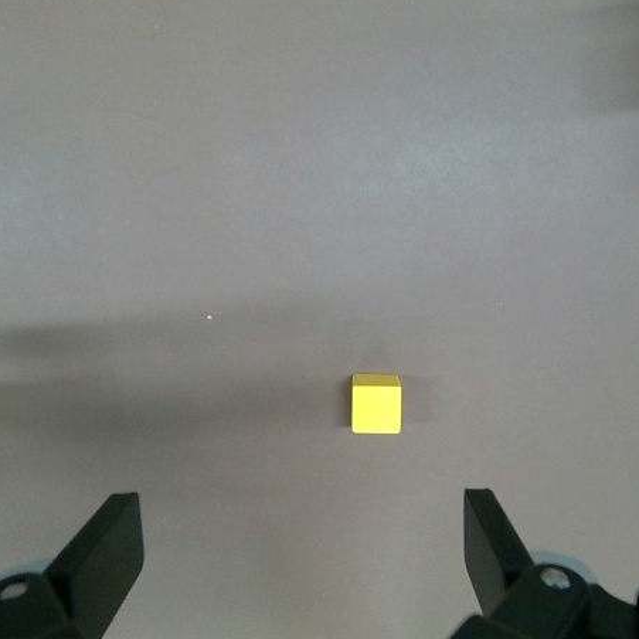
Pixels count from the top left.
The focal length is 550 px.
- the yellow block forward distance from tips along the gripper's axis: 15.1 inches
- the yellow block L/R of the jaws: Right
